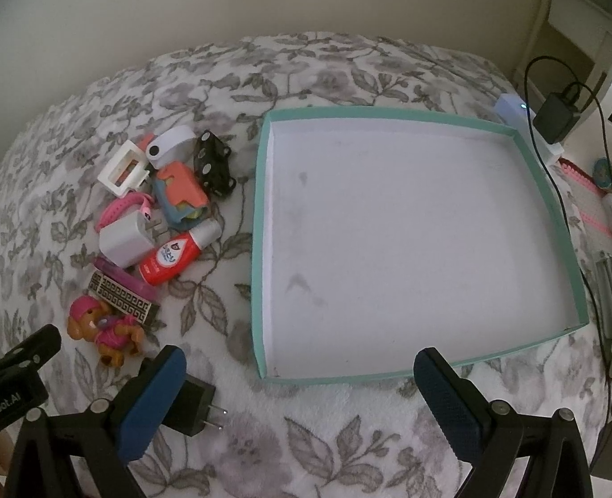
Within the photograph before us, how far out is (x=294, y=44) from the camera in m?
0.364

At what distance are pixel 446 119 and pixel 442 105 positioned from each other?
0.073 metres

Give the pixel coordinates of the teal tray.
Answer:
(551, 221)

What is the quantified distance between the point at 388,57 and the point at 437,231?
1.021 ft

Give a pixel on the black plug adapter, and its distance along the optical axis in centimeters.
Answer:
(193, 405), 14.2 centimeters

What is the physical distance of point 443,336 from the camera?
17.8cm

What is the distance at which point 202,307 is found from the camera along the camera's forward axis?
19.9cm

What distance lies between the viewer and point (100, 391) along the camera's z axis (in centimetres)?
16.8

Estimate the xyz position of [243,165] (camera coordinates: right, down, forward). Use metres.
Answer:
(-0.060, -0.082, 0.254)

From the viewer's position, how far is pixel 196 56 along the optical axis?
1.247ft

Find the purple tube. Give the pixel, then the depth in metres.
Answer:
(124, 282), 0.192 metres

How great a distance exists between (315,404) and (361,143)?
0.765ft

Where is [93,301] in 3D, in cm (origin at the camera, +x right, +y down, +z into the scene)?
(-17.8, 4.1, 17.8)

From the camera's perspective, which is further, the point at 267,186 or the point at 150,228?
the point at 267,186

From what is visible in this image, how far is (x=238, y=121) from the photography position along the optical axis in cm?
28.2

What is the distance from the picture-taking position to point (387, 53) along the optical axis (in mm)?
347

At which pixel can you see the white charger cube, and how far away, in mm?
[124, 241], 186 mm

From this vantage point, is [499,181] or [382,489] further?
[499,181]

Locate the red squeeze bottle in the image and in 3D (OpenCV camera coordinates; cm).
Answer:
(172, 257), at (-10.5, 0.6, 19.8)

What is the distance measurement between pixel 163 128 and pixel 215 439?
341mm

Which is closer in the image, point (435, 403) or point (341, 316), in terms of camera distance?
point (435, 403)

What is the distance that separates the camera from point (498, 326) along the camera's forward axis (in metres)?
0.177
